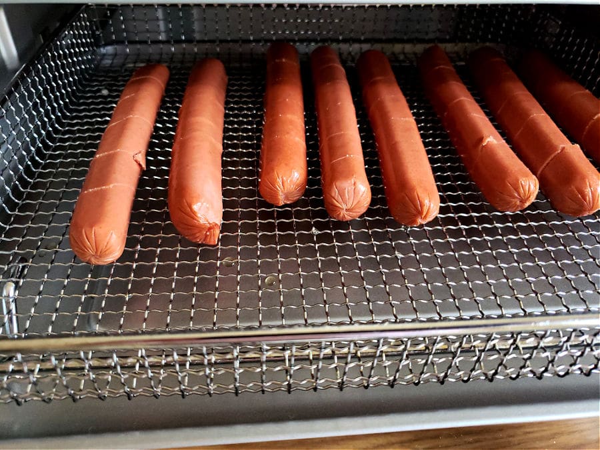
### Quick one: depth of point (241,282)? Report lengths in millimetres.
About 362 millimetres

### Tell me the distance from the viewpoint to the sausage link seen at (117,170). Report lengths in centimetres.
About 34.4 centimetres

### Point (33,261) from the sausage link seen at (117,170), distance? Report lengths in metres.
About 0.069 metres

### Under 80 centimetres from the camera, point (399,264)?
Yes

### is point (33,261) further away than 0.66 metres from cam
No

